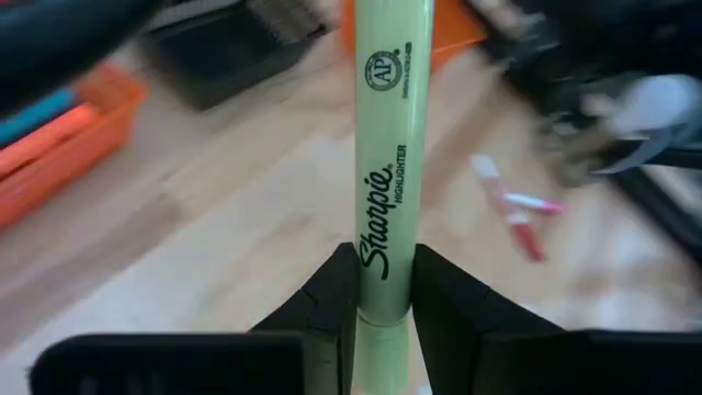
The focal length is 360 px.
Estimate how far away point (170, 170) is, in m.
0.269
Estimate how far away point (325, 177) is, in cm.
32.4
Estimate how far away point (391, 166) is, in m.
0.084
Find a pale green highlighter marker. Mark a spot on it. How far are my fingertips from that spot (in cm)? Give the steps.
Where the fingertips would meet: at (386, 263), depth ~ 11.0 cm
Pale green highlighter marker: at (383, 165), depth ~ 8.4 cm
Ahead = object depth - fingertip depth = 8.4 - 11.0 = -2.6 cm
Right of the fingertips ~ -0.3 cm
Down from the fingertips ~ -2.8 cm
Total distance = sqrt(ahead**2 + right**2 + down**2) = sqrt((-2.6)**2 + (-0.3)**2 + (-2.8)**2) = 3.8 cm
